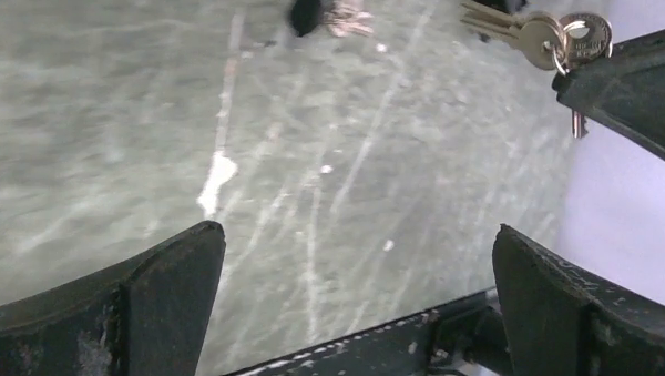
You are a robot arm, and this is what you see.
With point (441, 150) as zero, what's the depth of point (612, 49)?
-0.273 m
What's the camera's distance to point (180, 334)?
0.120 m
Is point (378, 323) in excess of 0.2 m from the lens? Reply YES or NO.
YES
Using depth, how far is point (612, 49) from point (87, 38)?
0.207 m
